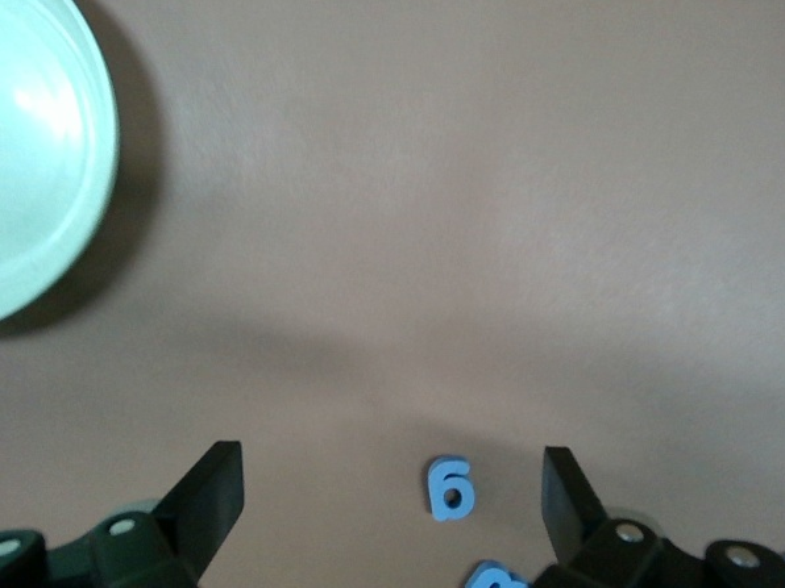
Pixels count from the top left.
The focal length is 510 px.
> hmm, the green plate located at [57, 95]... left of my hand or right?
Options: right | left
left
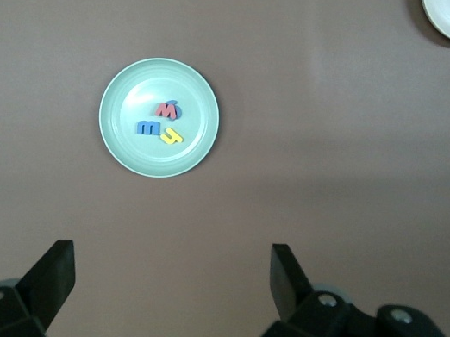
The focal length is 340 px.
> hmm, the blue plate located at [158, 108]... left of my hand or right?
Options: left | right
left
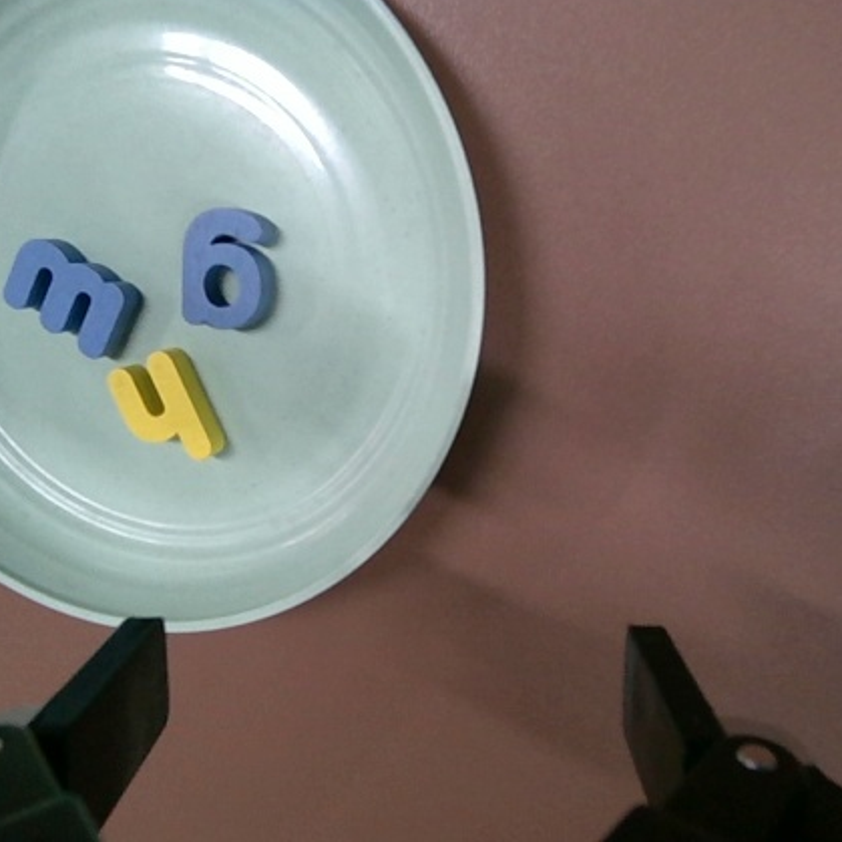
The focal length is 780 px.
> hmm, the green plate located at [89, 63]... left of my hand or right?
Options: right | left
left
